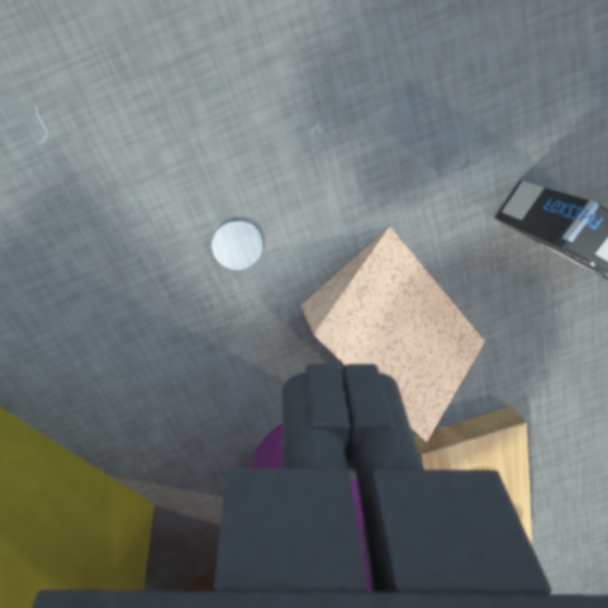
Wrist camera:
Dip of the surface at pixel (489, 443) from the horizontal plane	0°
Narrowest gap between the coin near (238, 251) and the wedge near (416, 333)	0.026 m
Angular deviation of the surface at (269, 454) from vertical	8°
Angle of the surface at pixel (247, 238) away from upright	90°
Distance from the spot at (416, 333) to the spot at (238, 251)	0.075 m
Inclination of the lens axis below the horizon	63°
